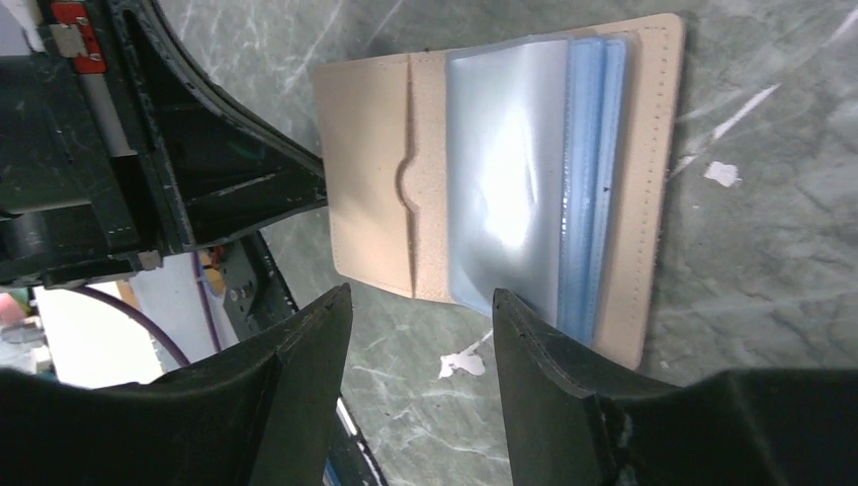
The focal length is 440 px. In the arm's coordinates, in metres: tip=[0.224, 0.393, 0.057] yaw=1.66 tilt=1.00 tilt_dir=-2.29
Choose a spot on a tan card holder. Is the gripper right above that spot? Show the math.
Tan card holder: at (379, 93)
Where the gripper would land: (476, 279)
Error right in the image: about -0.052 m
Error up in the image: about 0.071 m
Image right, in the arm's axes = (cos(yaw), sin(yaw)) = (cos(1.66), sin(1.66)) = (-0.089, 0.996)
Image up, in the arm's axes = (-sin(yaw), cos(yaw)) = (-0.996, -0.089)
Move = error right * image right + error up * image up = -0.052 * (-0.089, 0.996) + 0.071 * (-0.996, -0.089) = (-0.066, -0.058) m
Goal = tip + move = (0.224, 0.393) + (-0.066, -0.058) = (0.158, 0.335) m
Distance to move = sqrt((-0.066)^2 + (-0.058)^2) = 0.088 m
Lined up (within 0.02 m)? 0.088 >= 0.02, so no
